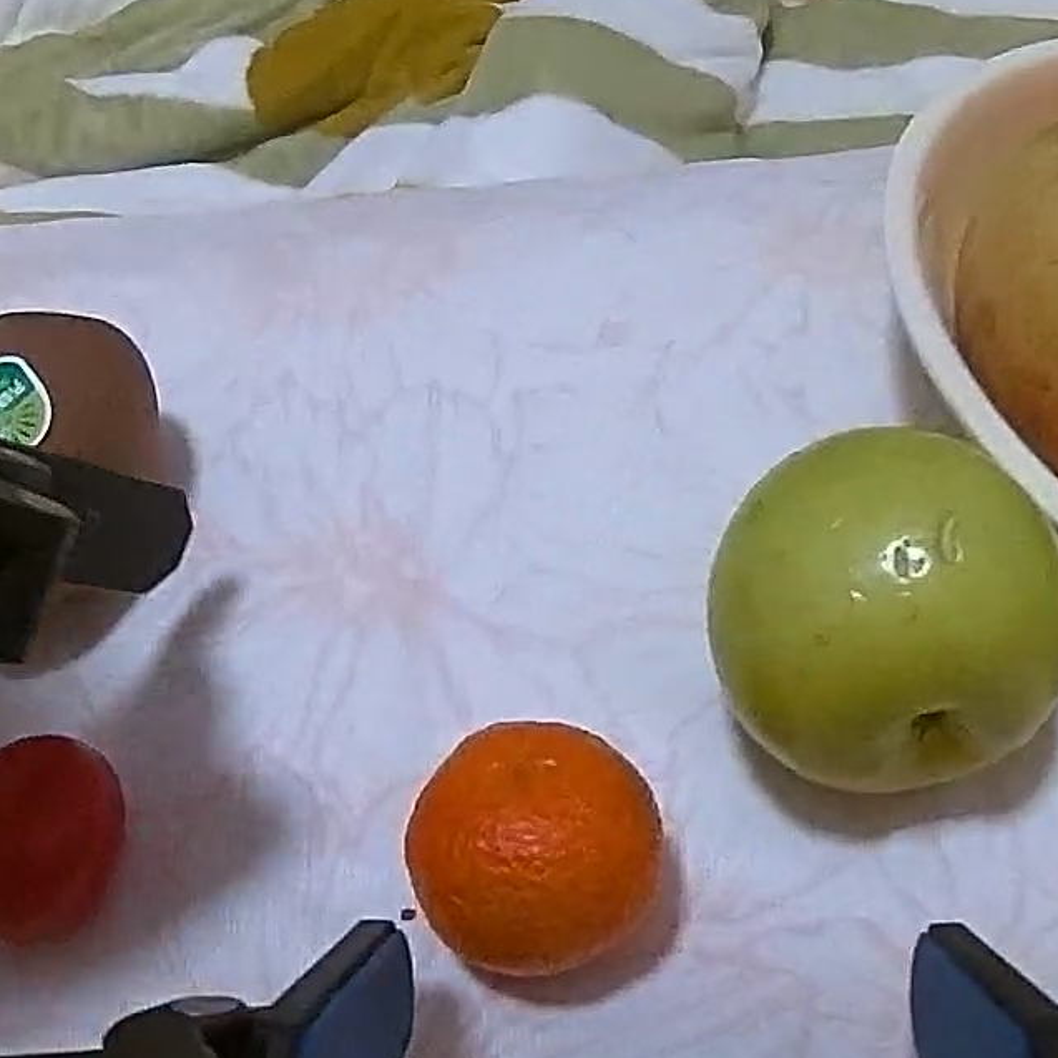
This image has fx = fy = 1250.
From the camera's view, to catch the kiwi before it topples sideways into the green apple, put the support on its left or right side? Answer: right
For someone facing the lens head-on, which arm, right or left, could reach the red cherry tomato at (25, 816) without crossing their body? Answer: right
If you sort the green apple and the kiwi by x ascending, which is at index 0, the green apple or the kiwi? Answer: the kiwi
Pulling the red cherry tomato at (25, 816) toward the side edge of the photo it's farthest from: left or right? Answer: right
